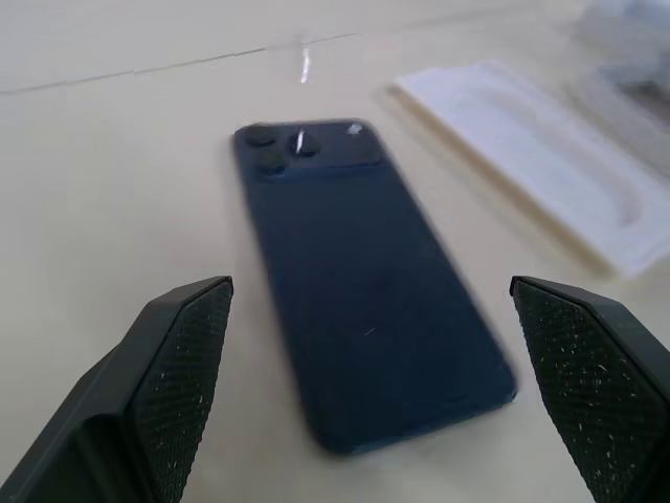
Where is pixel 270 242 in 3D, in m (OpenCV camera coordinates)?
(-0.025, -0.004, 0.158)

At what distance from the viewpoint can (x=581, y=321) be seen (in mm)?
75

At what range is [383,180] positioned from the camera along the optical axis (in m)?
0.192

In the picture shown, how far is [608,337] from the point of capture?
0.222ft

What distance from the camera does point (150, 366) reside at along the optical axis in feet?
0.202

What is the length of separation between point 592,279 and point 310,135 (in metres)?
0.147

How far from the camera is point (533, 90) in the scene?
28.7 cm

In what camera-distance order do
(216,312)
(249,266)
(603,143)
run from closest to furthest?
(216,312) < (249,266) < (603,143)

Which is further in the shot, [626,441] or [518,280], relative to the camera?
[518,280]

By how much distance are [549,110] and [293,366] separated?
9.77 inches

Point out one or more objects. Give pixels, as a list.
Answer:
- phone (355, 272)

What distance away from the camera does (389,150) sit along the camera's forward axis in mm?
228

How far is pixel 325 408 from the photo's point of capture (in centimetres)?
11.8

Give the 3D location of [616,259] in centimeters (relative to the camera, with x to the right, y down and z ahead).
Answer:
(13.0, 0.3, 19.0)

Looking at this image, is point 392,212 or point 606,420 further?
point 392,212

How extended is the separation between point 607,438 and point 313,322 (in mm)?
87

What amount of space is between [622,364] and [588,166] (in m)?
0.210

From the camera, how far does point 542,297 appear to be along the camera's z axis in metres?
0.089
